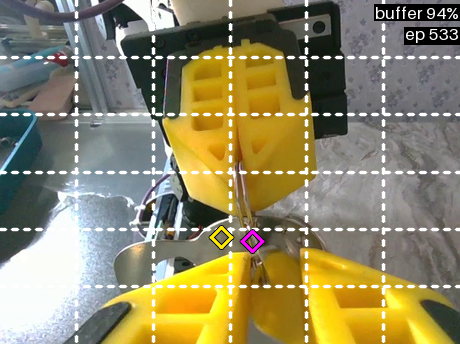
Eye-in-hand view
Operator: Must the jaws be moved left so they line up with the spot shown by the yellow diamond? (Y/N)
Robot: Y
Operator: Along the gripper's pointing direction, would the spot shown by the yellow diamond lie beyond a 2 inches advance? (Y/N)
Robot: N
